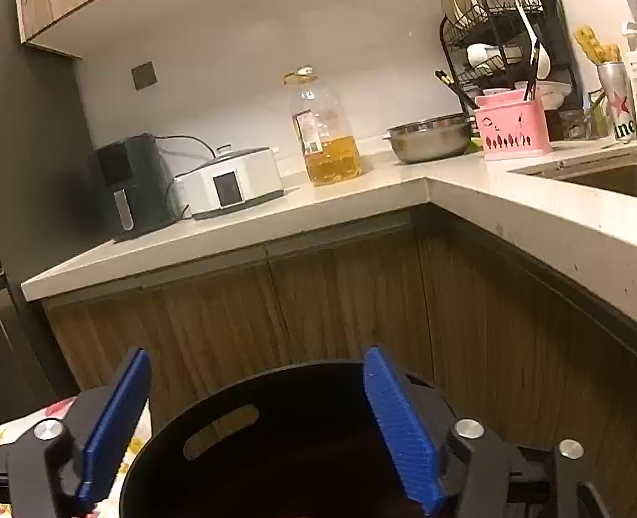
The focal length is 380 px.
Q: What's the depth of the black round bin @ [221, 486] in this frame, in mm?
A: 293
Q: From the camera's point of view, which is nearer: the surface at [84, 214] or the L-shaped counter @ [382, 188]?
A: L-shaped counter @ [382, 188]
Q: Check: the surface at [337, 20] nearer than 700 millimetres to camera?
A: No.
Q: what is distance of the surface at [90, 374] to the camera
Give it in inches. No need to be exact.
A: 33
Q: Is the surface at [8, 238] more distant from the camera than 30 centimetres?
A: Yes.
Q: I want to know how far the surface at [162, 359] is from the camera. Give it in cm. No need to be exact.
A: 82
